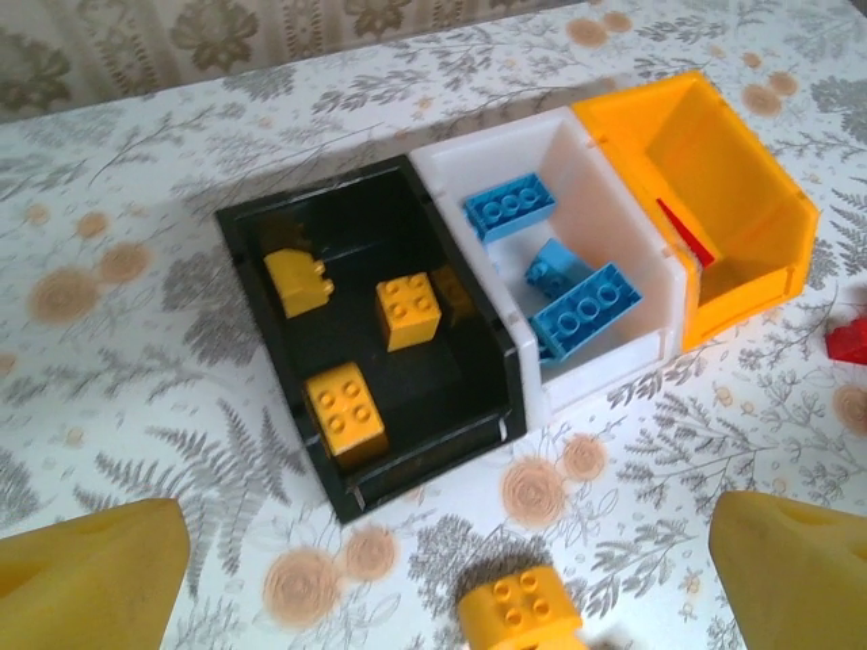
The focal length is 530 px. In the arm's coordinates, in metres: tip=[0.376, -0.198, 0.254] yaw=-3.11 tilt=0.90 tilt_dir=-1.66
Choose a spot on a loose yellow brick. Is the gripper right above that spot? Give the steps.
Loose yellow brick: at (522, 610)
Spot straight below the gripper: (387, 559)
Gap right in the picture ≈ 0.071 m
Gap up in the picture ≈ -0.026 m
Picture right, in the arm's axes = (cos(yaw), sin(yaw)) = (cos(-3.11), sin(-3.11)) = (-1.000, -0.032)
Picture up, in the arm's axes = (-sin(yaw), cos(yaw)) = (0.032, -1.000)
Move = gap right × picture right + gap up × picture up = 0.071 × (-1.000, -0.032) + (-0.026) × (0.032, -1.000) = (-0.072, 0.024) m
Goal = tip + move = (0.376, -0.198) + (-0.072, 0.024) = (0.304, -0.174) m
Length of the move = √((-0.072)² + 0.024²) = 0.076 m
Lined up (within 0.02 m)? 0.076 ≥ 0.02, so no
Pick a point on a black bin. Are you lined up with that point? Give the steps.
Black bin: at (434, 463)
Spot straight below the gripper: (387, 559)
Gap right in the picture ≈ 0.024 m
Gap up in the picture ≈ 0.048 m
Picture right, in the arm's axes = (cos(yaw), sin(yaw)) = (cos(-3.11), sin(-3.11)) = (-1.000, -0.032)
Picture up, in the arm's axes = (-sin(yaw), cos(yaw)) = (0.032, -1.000)
Move = gap right × picture right + gap up × picture up = 0.024 × (-1.000, -0.032) + 0.048 × (0.032, -1.000) = (-0.022, -0.049) m
Goal = tip + move = (0.376, -0.198) + (-0.022, -0.049) = (0.354, -0.247) m
Length of the move = √((-0.022)² + (-0.049)²) = 0.054 m
Lined up (within 0.02 m)? 0.054 ≥ 0.02, so no
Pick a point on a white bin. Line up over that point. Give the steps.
White bin: at (610, 183)
Spot straight below the gripper: (387, 559)
Gap right in the picture ≈ 0.133 m
Gap up in the picture ≈ 0.218 m
Picture right, in the arm's axes = (cos(yaw), sin(yaw)) = (cos(-3.11), sin(-3.11)) = (-1.000, -0.032)
Picture up, in the arm's axes = (-sin(yaw), cos(yaw)) = (0.032, -1.000)
Move = gap right × picture right + gap up × picture up = 0.133 × (-1.000, -0.032) + 0.218 × (0.032, -1.000) = (-0.126, -0.222) m
Goal = tip + move = (0.376, -0.198) + (-0.126, -0.222) = (0.250, -0.420) m
Length of the move = √((-0.126)² + (-0.222)²) = 0.255 m
Lined up before moving (within 0.02 m)? 0.255 ≥ 0.02, so no
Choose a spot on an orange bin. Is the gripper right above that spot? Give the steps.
Orange bin: at (759, 257)
Spot straight below the gripper: (387, 559)
Gap right in the picture ≈ 0.271 m
Gap up in the picture ≈ 0.203 m
Picture right, in the arm's axes = (cos(yaw), sin(yaw)) = (cos(-3.11), sin(-3.11)) = (-1.000, -0.032)
Picture up, in the arm's axes = (-sin(yaw), cos(yaw)) = (0.032, -1.000)
Move = gap right × picture right + gap up × picture up = 0.271 × (-1.000, -0.032) + 0.203 × (0.032, -1.000) = (-0.265, -0.212) m
Goal = tip + move = (0.376, -0.198) + (-0.265, -0.212) = (0.111, -0.410) m
Length of the move = √((-0.265)² + (-0.212)²) = 0.339 m
Lined up (within 0.02 m)? 0.339 ≥ 0.02, so no
